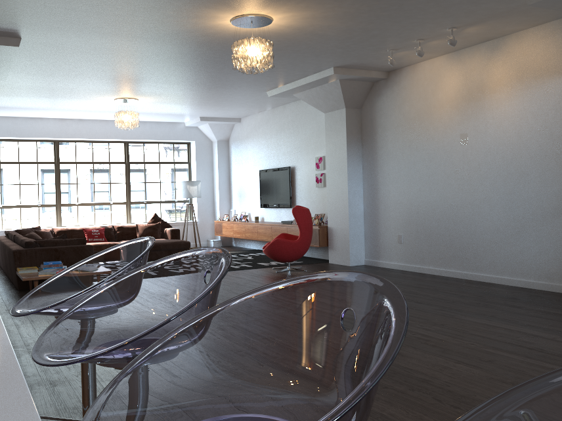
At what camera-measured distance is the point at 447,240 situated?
7976 millimetres

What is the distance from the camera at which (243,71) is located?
599 centimetres

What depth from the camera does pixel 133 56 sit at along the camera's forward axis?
7.32 meters

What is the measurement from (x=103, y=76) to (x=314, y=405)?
8.22 metres

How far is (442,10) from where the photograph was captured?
19.5 feet

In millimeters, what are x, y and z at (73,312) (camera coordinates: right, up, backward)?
(-563, -276, -1561)

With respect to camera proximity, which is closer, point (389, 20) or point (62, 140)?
point (389, 20)

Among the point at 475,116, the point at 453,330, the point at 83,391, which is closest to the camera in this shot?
the point at 83,391

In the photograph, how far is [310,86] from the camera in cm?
934

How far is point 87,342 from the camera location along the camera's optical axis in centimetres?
147

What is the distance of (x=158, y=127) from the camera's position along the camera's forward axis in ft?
44.2

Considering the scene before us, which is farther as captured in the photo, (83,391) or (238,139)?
(238,139)

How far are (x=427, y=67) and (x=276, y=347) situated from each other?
7.71 m

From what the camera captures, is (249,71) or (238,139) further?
(238,139)

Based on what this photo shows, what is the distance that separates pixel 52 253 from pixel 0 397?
7.48 metres

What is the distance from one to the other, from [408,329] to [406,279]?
2.91 meters

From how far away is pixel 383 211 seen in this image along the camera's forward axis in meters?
9.11

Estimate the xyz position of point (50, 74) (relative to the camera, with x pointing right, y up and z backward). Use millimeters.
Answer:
(-3281, 1937, -8136)

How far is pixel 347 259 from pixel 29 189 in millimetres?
7266

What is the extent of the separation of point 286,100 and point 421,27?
475 cm

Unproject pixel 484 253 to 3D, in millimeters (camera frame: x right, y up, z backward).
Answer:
(2556, -540, -7442)

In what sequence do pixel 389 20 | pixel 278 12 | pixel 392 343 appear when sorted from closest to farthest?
pixel 392 343 < pixel 278 12 < pixel 389 20

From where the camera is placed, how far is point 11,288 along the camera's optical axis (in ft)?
25.8
